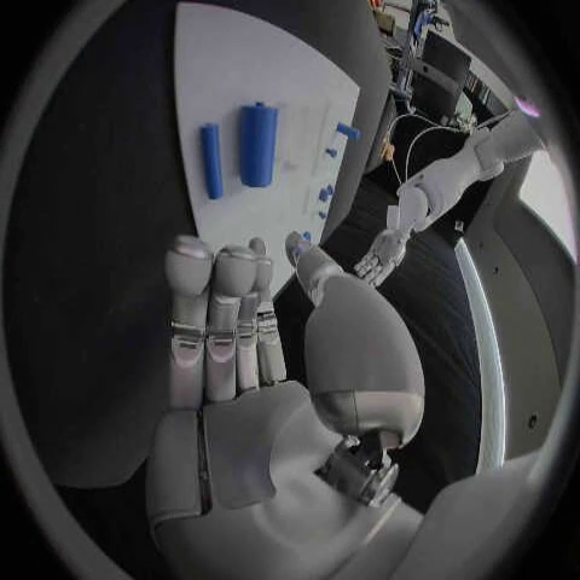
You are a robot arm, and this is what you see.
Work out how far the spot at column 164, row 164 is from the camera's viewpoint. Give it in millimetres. About 89 mm.
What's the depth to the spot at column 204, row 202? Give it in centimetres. Somewhere near 13.1 cm.
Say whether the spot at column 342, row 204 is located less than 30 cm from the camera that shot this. no
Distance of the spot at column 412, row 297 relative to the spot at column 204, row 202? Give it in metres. Looks like 1.562 m.
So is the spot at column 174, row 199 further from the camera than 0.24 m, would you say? no
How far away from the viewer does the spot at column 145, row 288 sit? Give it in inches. 4.7 in, roughly.
